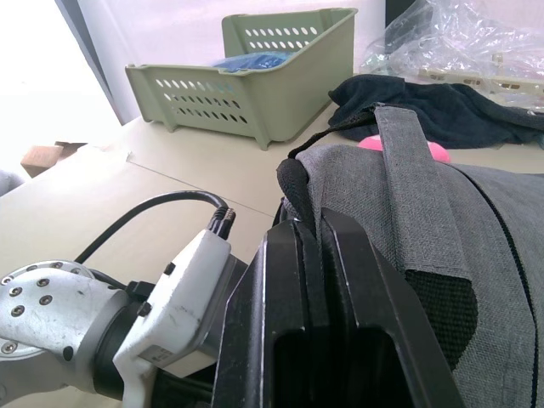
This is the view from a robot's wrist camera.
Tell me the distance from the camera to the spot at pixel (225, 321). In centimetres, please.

around 6.3 cm

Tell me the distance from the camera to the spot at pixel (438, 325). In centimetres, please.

around 7.9 cm

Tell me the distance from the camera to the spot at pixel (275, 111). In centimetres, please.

around 44.3 cm

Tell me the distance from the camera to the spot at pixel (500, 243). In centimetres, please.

around 11.3 cm

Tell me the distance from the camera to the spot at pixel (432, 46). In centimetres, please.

around 48.0 cm

